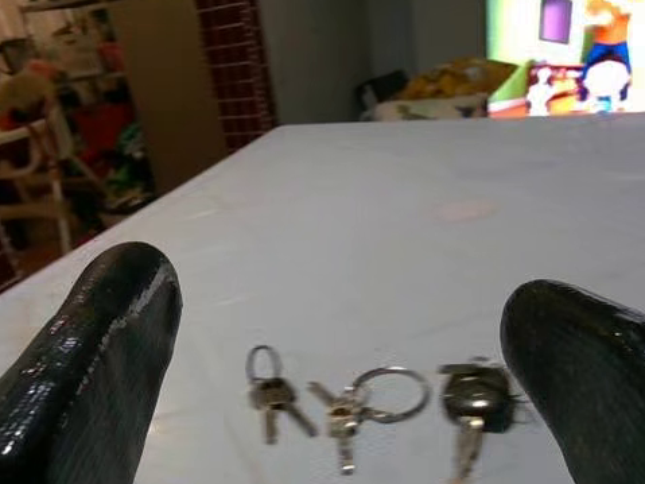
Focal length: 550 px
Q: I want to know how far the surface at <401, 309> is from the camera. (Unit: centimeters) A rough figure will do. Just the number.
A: 38
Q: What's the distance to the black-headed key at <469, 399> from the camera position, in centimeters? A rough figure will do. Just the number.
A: 28
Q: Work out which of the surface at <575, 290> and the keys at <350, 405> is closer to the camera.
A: surface at <575, 290>
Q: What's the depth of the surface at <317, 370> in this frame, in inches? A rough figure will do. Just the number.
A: 13
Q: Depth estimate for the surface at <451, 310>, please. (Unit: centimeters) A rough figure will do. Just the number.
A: 37
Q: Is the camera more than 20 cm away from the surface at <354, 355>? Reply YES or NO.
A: YES
